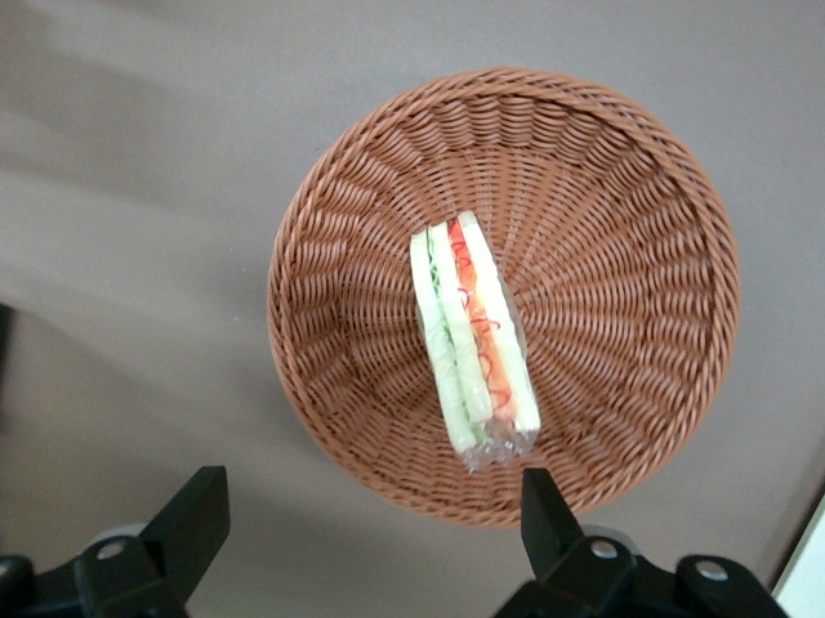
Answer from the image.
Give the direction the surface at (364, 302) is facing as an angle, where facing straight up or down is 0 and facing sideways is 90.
5 degrees.
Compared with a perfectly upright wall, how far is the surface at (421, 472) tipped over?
34 degrees.
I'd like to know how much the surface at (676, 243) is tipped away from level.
59 degrees.
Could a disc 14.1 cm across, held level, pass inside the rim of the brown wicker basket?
Yes.
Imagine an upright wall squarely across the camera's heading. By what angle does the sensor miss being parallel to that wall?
79 degrees.
